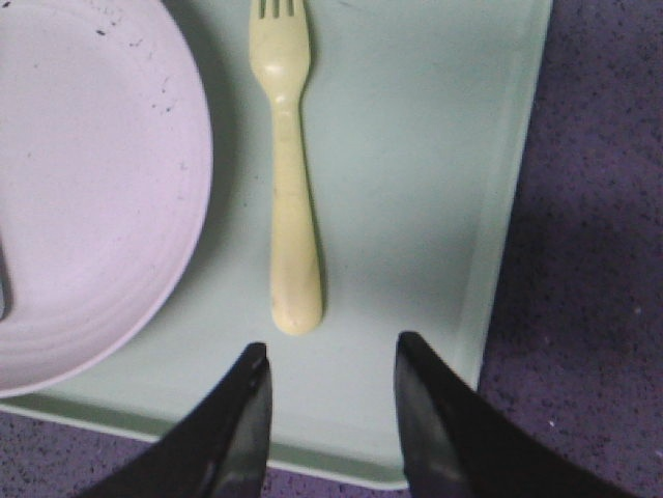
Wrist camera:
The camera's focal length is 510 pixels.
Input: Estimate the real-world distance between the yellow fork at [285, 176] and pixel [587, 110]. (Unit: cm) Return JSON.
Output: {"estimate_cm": 13.2}
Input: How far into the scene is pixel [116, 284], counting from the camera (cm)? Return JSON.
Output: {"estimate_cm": 21.9}
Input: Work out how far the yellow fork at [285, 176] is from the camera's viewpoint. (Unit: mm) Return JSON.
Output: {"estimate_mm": 219}
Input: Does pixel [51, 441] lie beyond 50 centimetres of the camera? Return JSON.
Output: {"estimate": false}
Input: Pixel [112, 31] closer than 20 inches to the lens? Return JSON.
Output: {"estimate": true}
